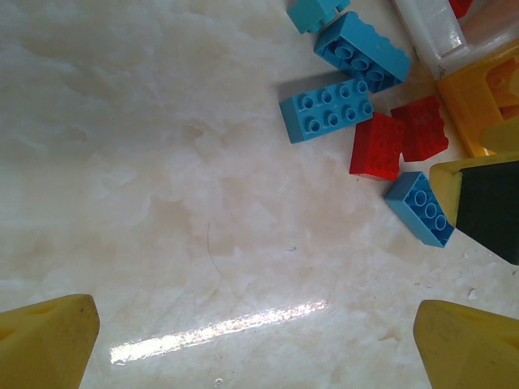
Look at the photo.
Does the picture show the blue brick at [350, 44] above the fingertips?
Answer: Yes.
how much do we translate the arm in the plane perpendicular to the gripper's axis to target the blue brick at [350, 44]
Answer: Right by 64 millimeters / up by 71 millimeters.
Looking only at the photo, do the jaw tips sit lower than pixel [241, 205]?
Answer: Yes.
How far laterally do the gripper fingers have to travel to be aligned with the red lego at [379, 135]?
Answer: Right by 94 millimeters.
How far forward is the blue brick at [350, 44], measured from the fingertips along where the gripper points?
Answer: 173 millimeters.
